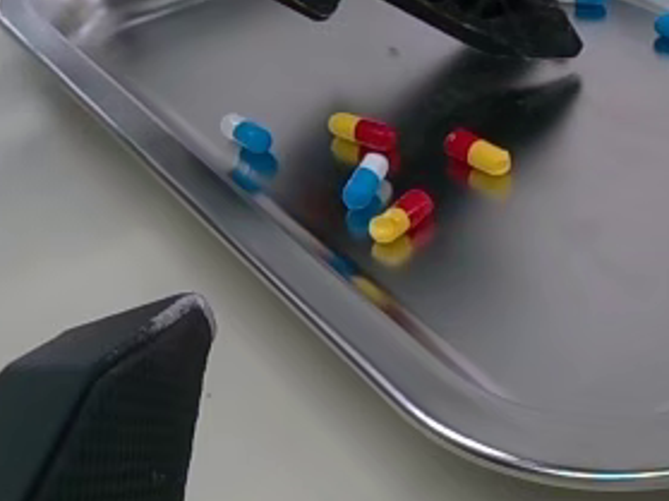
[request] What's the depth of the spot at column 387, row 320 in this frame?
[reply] About 17.7 centimetres.
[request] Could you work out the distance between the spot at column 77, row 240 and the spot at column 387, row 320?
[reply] About 10.6 centimetres.
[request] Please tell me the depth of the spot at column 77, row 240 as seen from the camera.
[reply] About 25.0 centimetres.
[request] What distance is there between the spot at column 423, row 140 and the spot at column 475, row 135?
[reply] About 1.9 centimetres.
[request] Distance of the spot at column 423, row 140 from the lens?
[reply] About 26.5 centimetres.
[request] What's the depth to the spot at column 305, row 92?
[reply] About 29.5 centimetres.
